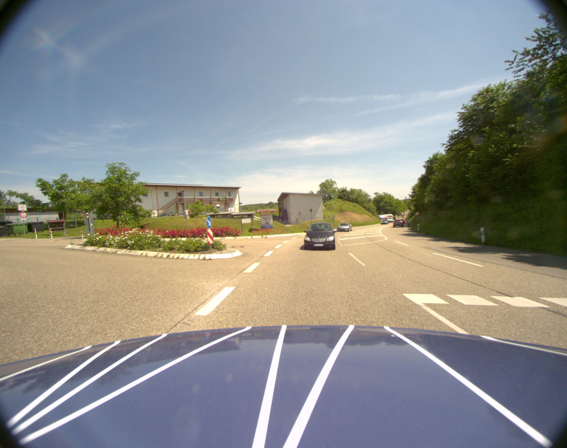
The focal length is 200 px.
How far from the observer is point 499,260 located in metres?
7.08

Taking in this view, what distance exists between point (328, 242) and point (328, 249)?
68.9 inches

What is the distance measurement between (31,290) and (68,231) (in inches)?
1059

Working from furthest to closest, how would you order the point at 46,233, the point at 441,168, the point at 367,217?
the point at 367,217
the point at 441,168
the point at 46,233

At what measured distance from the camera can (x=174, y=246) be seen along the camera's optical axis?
33.9 feet

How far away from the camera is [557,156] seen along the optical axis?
34.8ft

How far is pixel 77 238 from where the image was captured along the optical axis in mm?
19425

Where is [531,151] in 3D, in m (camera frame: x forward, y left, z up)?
(12.44, -15.42, 4.69)

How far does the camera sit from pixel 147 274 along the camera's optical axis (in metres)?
6.66

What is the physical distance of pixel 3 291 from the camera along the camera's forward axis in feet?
16.6

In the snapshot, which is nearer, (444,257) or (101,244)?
(444,257)

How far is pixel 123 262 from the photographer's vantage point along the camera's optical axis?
28.5ft

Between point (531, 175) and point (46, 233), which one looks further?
point (46, 233)

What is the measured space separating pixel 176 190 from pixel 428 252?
46656 millimetres

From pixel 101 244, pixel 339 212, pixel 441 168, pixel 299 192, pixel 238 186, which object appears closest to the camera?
pixel 101 244

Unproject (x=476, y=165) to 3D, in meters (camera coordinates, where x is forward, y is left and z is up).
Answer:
(15.27, -14.76, 4.69)

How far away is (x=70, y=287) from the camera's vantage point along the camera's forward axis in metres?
5.34

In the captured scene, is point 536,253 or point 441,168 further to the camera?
point 441,168

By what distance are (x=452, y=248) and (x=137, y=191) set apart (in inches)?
1019

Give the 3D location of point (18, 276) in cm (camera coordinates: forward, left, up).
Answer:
(654, 876, -165)

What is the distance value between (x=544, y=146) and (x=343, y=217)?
35.0 m

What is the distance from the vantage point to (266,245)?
14462 mm

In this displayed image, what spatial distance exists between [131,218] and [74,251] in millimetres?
9794
